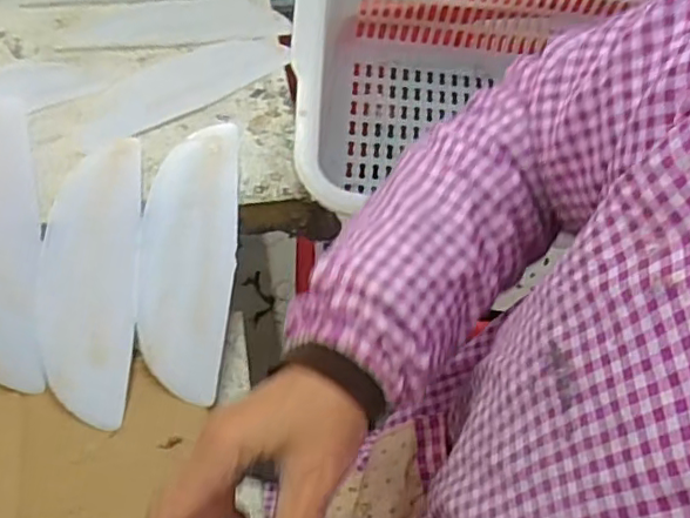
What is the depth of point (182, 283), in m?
0.526
